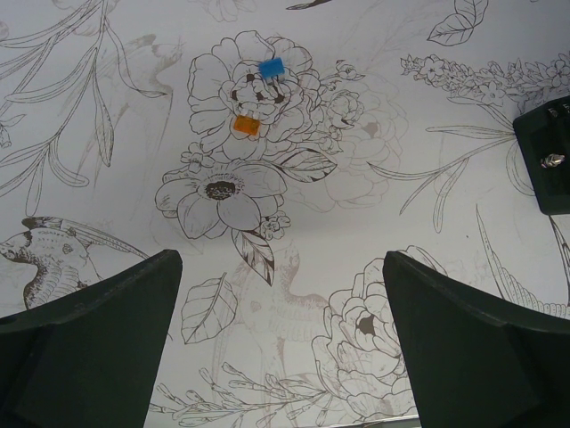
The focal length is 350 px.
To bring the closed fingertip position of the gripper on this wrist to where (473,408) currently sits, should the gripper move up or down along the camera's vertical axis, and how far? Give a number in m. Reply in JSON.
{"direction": "down", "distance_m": 0.027}

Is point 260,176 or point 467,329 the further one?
point 260,176

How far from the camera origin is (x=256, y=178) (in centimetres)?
27.2

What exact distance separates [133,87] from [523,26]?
326 millimetres

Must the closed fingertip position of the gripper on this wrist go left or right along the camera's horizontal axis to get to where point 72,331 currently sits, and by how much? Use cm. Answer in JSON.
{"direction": "left", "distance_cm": 4.0}

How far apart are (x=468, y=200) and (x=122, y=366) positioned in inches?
10.65

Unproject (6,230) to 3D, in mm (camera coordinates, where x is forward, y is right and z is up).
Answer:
(262, -211, -12)

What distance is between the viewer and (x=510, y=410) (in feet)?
0.227

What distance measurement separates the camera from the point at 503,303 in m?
0.086

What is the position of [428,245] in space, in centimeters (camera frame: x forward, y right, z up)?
(27.5, 11.3, -2.4)

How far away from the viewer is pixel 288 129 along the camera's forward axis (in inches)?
10.86

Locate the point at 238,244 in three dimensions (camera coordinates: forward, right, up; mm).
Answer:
(269, -36, -23)

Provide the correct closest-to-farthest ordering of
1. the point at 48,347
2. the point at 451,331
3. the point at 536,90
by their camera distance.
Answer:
1. the point at 48,347
2. the point at 451,331
3. the point at 536,90

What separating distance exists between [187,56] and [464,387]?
0.928 feet

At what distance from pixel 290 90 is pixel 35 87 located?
200mm

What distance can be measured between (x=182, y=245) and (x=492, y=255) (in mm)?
245

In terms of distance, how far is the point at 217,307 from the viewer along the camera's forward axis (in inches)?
10.43

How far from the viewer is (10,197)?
0.263 m

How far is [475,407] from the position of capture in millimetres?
79

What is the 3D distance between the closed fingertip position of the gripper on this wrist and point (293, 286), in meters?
0.125

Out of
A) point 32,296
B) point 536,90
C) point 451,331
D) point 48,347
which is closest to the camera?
point 48,347

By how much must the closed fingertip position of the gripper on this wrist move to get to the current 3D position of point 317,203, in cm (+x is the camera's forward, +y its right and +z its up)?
(12.4, 3.1, 2.7)

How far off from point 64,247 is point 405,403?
287 mm

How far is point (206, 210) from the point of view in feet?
0.883

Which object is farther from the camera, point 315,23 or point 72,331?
point 315,23

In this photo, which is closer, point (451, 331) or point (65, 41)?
point (451, 331)

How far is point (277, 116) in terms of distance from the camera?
276 millimetres
